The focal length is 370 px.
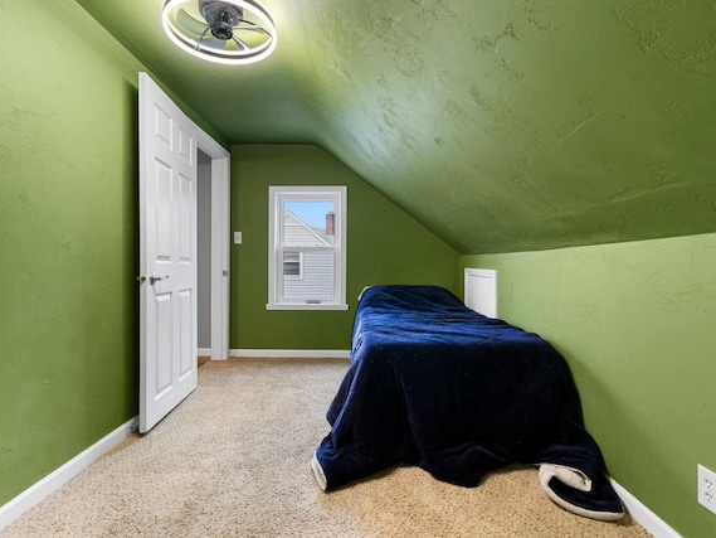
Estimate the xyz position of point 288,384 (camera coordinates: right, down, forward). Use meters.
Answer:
(-0.53, 0.88, 2.77)

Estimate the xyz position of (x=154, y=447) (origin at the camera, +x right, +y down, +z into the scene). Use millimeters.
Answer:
(-1020, 893, 1814)

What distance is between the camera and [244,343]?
3549 millimetres

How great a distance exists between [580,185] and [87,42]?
7.12 feet

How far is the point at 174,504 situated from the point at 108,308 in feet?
3.26

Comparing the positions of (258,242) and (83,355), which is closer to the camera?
(83,355)

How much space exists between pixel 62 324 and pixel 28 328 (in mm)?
165

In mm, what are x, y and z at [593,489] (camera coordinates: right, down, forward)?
(883, 827, 1384)

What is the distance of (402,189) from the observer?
110 inches

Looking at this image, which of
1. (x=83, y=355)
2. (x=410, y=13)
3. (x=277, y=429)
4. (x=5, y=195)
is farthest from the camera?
(x=277, y=429)

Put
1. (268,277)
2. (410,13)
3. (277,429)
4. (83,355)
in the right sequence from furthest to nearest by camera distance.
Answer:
(268,277) → (277,429) → (83,355) → (410,13)

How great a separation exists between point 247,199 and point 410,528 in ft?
9.99

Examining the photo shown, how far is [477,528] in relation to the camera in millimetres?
1248

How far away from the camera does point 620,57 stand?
2.51ft

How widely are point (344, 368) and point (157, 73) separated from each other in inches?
99.1

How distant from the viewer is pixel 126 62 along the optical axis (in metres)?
1.93

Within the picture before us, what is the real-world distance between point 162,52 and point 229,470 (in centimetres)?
213

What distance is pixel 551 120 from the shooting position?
107cm

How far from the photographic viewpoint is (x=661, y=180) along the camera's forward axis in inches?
39.0

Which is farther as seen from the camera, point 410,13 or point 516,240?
point 516,240

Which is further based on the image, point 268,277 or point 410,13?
point 268,277

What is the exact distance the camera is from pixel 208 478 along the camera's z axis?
155cm

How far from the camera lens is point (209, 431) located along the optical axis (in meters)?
1.99
